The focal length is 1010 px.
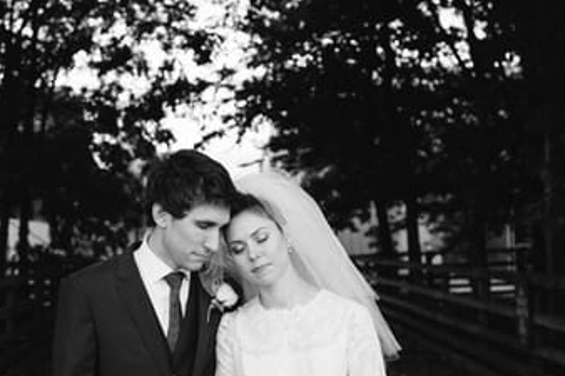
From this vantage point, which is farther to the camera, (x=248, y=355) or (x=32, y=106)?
(x=32, y=106)

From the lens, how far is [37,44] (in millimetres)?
19625

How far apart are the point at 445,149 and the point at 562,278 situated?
6.49 m

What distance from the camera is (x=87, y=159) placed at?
23.7 meters

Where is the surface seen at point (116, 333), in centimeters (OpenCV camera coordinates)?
(-56, 49, 337)

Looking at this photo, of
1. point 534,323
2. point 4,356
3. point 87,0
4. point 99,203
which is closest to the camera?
point 534,323

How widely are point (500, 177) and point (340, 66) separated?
20.6ft

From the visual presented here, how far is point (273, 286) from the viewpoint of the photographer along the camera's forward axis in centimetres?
366

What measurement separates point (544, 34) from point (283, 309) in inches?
228

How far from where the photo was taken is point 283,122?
23361mm

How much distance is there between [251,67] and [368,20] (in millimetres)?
7194

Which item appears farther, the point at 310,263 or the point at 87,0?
the point at 87,0

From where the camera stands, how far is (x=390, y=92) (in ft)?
70.3

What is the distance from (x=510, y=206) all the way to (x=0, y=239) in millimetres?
10354

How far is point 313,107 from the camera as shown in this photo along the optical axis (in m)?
22.0

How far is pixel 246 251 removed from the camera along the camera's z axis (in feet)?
11.7

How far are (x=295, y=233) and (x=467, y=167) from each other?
12128 mm

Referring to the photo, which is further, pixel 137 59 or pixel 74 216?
pixel 74 216

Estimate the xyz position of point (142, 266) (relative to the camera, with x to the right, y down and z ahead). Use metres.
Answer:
(-0.49, 0.28, 3.54)

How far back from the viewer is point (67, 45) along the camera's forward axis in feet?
63.7

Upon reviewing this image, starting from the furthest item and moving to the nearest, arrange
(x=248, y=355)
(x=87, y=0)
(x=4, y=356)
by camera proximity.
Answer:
(x=87, y=0) > (x=4, y=356) > (x=248, y=355)

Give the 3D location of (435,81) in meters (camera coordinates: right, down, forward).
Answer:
(3.17, -2.22, 21.14)

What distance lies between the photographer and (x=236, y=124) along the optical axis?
23801 mm
